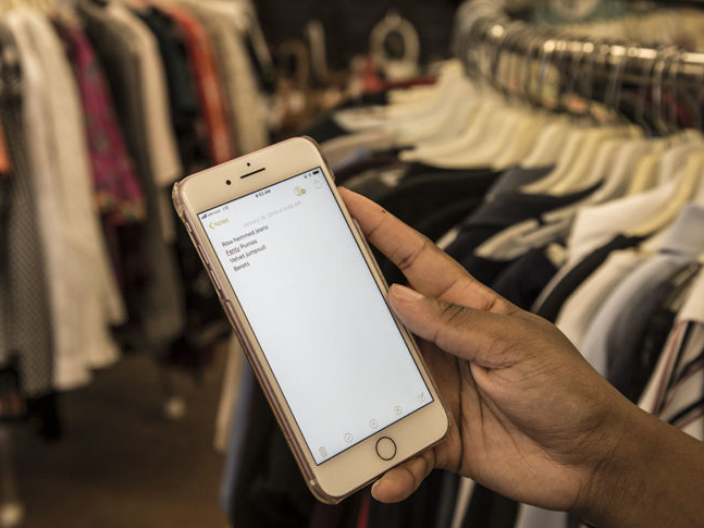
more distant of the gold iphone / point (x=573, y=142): point (x=573, y=142)
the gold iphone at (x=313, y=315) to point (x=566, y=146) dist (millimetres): 183
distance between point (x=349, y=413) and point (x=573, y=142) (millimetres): 195
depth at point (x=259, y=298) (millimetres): 456
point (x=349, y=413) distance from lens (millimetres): 461
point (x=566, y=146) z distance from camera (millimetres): 575
